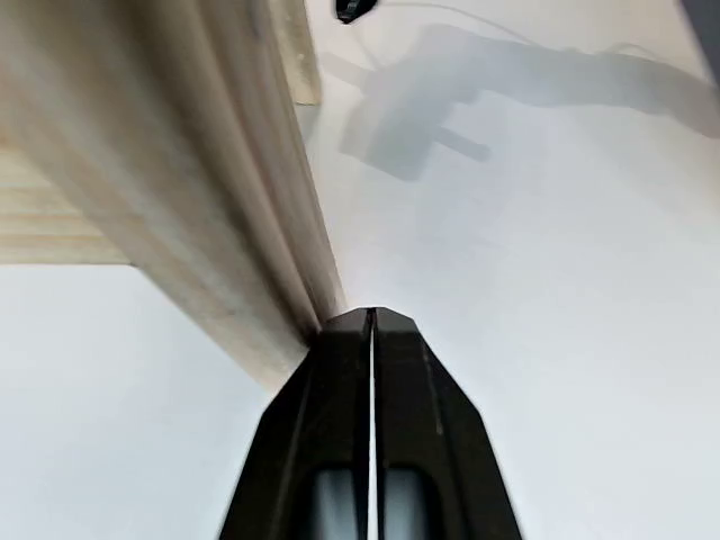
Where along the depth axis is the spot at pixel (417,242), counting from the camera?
19.1 centimeters from the camera.
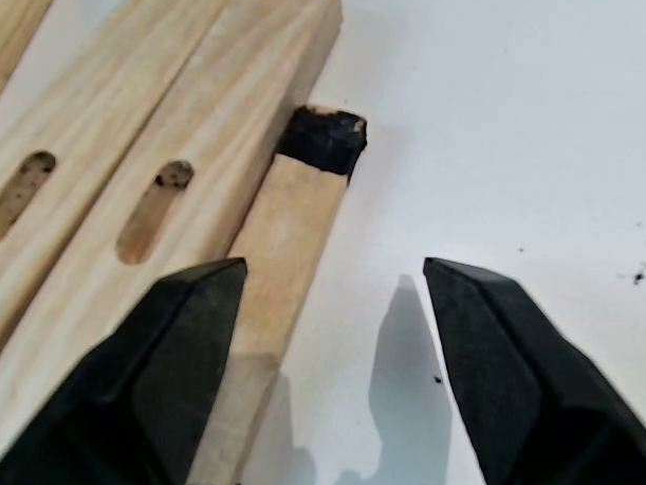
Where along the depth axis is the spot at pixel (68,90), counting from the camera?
12.1 centimeters from the camera.
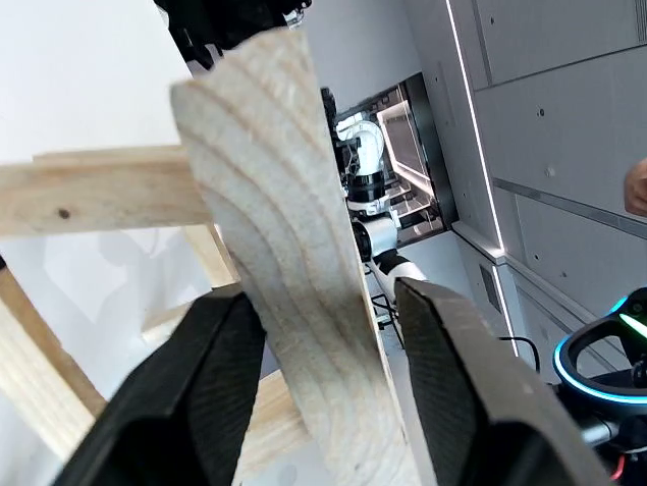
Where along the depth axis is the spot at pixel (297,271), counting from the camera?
7.7 centimeters from the camera.
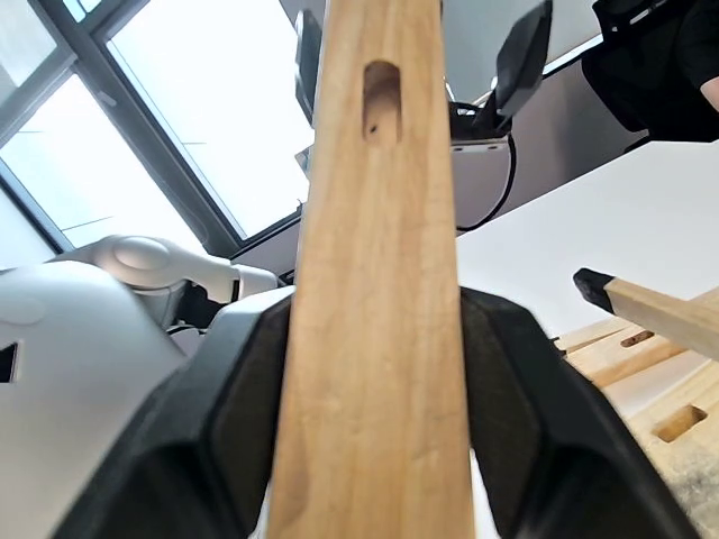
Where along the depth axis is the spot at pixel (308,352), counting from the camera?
7.5 centimeters from the camera.
